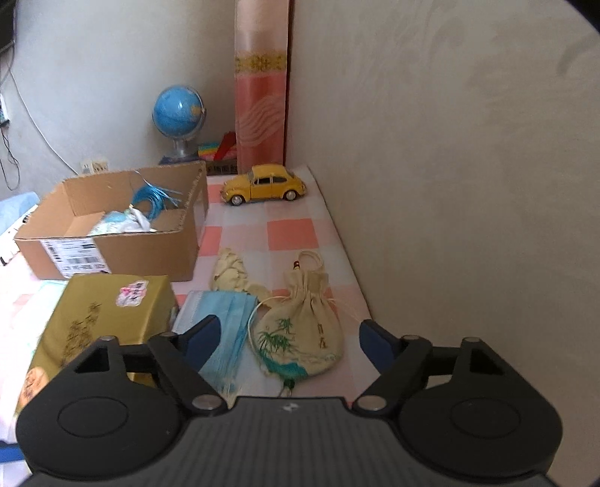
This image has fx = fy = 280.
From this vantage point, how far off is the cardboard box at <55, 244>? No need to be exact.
approximately 21 centimeters
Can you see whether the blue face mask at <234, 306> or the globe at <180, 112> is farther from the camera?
the globe
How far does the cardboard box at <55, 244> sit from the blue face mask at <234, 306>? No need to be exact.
approximately 20 centimeters
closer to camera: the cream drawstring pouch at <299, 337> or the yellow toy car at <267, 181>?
the cream drawstring pouch
